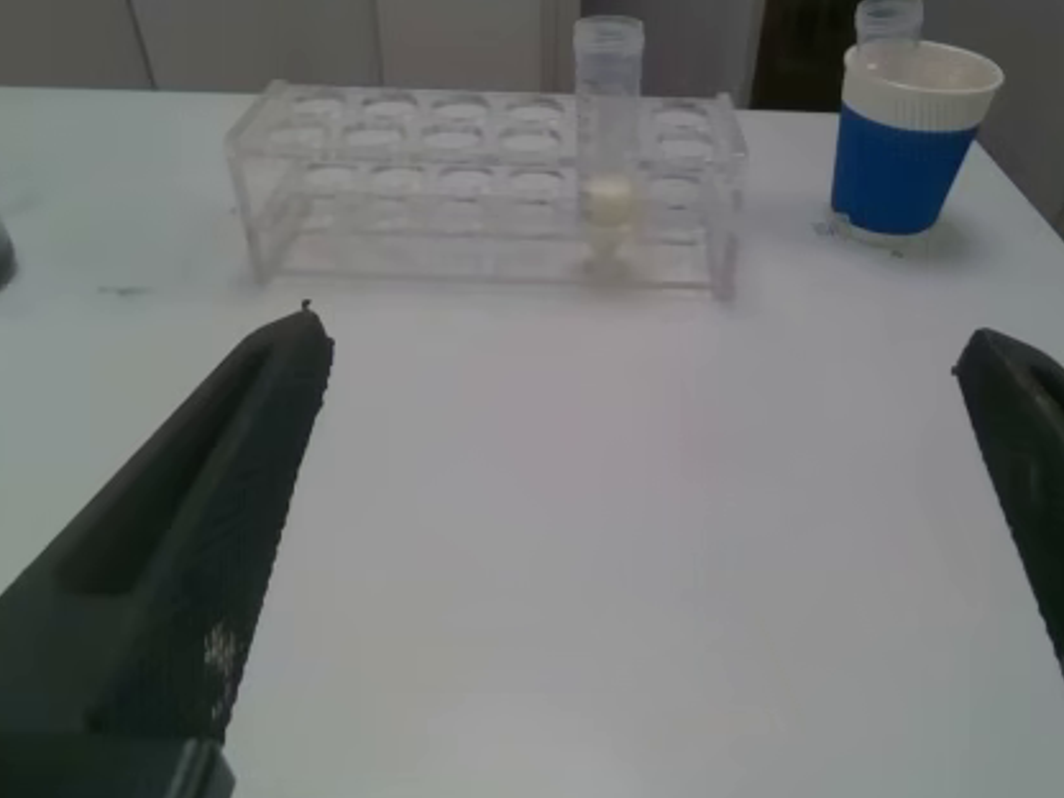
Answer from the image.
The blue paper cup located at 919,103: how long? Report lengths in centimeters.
It's 10.2 centimeters long.
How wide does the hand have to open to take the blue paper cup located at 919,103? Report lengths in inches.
Looks like 2.4 inches.
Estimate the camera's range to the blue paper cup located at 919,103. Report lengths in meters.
0.397 meters or so.
